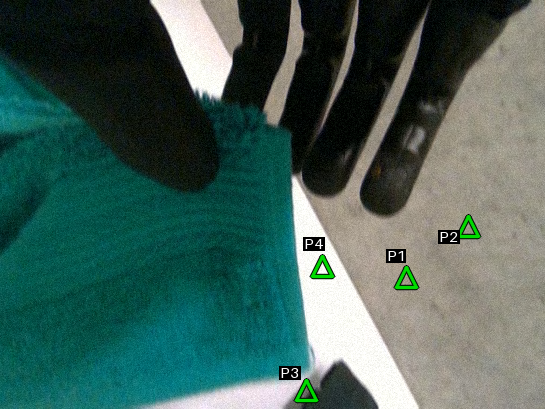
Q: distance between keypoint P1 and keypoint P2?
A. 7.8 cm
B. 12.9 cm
B. 12.9 cm

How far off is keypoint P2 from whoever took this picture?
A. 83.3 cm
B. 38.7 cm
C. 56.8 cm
C. 56.8 cm

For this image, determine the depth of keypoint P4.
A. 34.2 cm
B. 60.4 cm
B. 60.4 cm

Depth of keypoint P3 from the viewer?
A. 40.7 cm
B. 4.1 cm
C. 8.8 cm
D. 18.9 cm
A. 40.7 cm

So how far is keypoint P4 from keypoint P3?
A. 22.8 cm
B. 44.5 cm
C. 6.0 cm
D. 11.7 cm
A. 22.8 cm

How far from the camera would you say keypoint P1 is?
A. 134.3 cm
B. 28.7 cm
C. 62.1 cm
C. 62.1 cm

